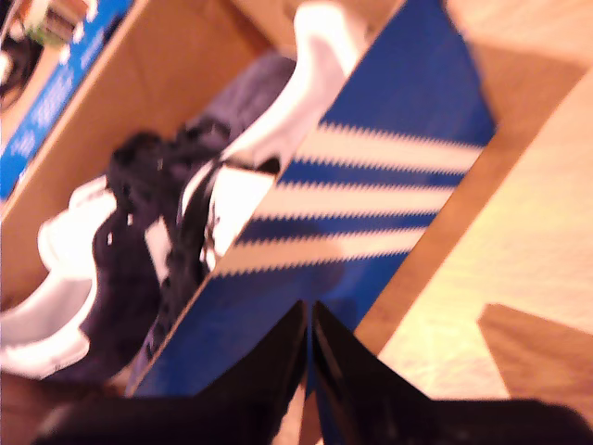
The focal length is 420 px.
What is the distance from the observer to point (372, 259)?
0.665 feet

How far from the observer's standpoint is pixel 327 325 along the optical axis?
11.0cm

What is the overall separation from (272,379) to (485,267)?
0.512 feet

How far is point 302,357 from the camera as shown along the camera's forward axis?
0.357ft

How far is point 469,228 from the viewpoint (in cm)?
21.8

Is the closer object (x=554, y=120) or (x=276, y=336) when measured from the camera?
(x=276, y=336)

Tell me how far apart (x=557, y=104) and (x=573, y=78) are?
0.016m

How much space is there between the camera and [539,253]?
0.196 meters

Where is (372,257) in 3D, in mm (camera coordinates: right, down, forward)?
(34, 17, 202)

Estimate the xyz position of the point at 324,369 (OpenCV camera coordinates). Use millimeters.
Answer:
(5, 35, 99)

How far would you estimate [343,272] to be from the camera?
191 mm

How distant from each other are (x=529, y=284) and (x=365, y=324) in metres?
0.083

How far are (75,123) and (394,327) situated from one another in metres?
0.236

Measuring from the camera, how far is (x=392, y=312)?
225 millimetres

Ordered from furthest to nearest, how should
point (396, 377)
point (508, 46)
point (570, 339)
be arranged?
point (508, 46), point (570, 339), point (396, 377)

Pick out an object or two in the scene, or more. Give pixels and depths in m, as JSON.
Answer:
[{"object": "striped side wall", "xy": [371, 203], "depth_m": 0.180}]

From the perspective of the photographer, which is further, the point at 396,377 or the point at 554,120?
the point at 554,120

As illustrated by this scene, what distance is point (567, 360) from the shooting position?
0.578 ft
